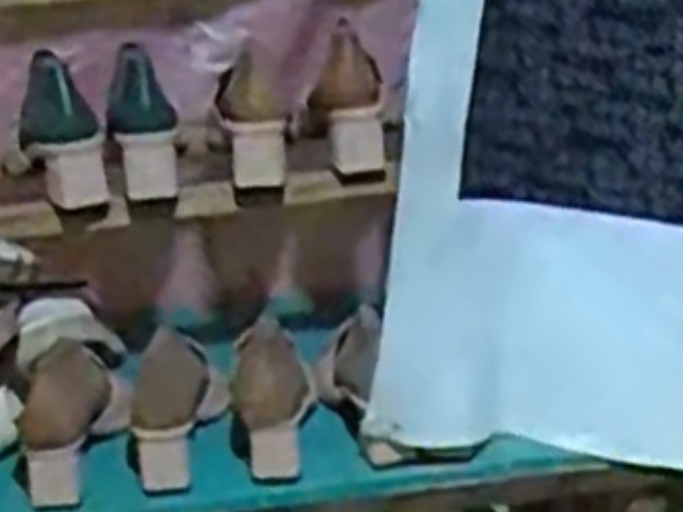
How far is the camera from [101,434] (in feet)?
4.285

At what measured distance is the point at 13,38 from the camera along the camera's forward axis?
1.470 metres

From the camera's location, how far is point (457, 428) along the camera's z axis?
1321 millimetres

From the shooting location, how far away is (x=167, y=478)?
50.25 inches

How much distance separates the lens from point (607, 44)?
1.288m

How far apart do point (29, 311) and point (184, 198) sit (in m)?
0.244

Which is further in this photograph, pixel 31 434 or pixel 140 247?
pixel 140 247

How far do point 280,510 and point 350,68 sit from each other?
0.419 meters

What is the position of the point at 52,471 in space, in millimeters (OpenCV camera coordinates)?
(-266, 199, 1272)

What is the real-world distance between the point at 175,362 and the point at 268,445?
136 mm

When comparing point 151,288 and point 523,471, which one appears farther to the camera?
point 151,288

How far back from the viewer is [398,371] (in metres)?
1.285

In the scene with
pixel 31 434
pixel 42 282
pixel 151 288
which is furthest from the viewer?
pixel 151 288

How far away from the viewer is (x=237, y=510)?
1.283 meters

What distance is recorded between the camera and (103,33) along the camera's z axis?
150.2cm

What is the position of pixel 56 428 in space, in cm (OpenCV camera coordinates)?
(-26.1, 15.8, 126.9)

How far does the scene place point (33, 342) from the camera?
1.331m

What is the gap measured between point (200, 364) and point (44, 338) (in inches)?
6.05

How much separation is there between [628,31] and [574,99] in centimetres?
7.4

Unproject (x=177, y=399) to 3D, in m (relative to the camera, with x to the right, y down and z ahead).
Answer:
(-0.158, 0.139, 1.348)

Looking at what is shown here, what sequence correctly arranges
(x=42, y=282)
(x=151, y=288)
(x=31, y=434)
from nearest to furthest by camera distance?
(x=31, y=434) → (x=42, y=282) → (x=151, y=288)

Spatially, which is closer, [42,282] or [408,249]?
[408,249]

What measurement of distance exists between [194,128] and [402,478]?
1.459 feet
